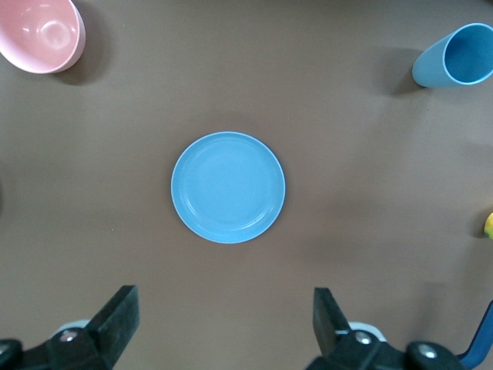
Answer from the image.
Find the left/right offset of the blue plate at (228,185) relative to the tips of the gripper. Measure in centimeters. 2.2 cm left
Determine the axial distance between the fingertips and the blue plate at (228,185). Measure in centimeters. approx. 37.9 cm
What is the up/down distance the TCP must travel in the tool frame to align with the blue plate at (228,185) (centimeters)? 1.8 cm up
